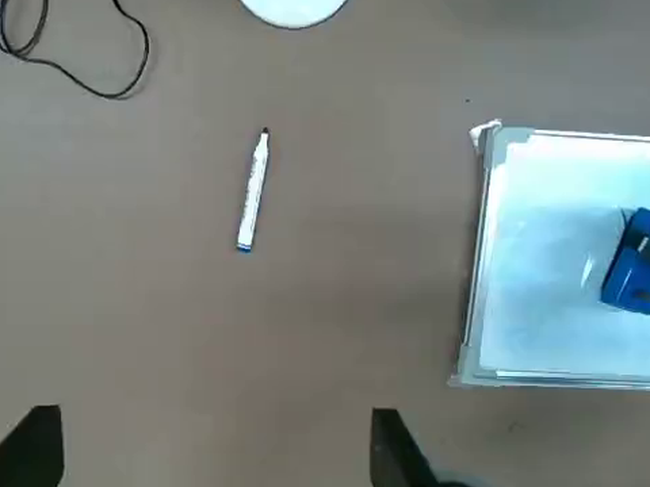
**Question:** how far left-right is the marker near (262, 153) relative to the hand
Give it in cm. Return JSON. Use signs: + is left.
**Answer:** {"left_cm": -1.7}

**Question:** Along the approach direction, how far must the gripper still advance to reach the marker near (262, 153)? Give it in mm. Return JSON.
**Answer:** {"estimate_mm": 431}

